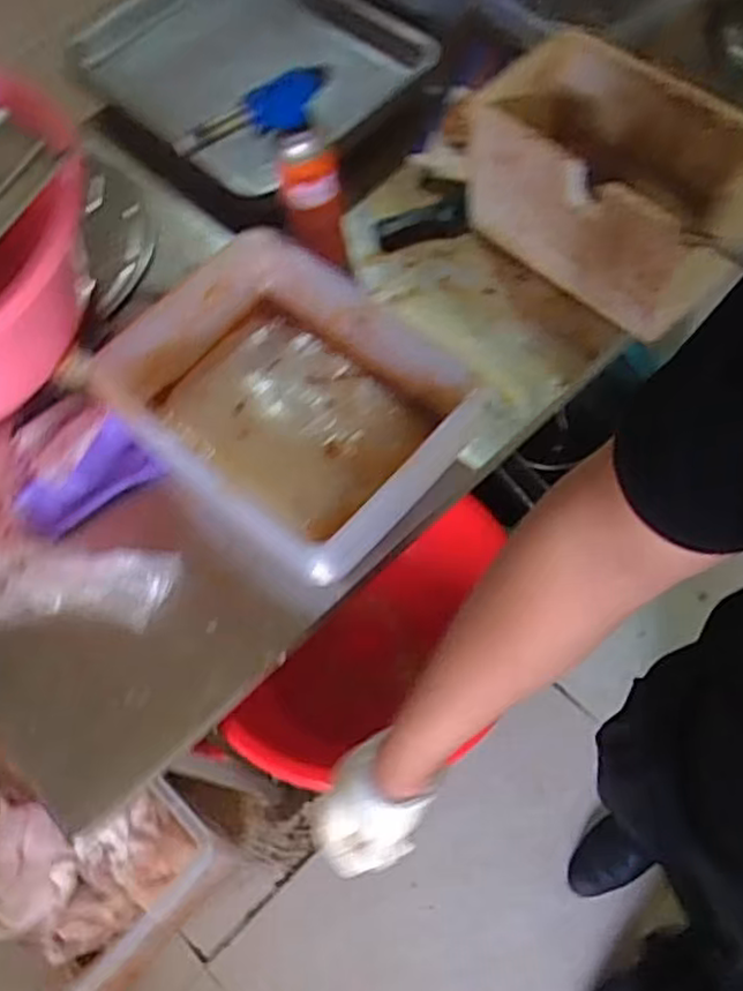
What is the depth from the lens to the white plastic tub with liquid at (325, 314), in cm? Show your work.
Opposite edges: (165, 296), (414, 506)
True span across the line of sight ~ 33.1 cm
Span in the image = sqrt((414 - 165)**2 + (506 - 296)**2) = 326 px
Focal length ~ 770 px
Distance = focal length * true span / span in the image = 770 * 33.1 / 326 = 78.2 cm
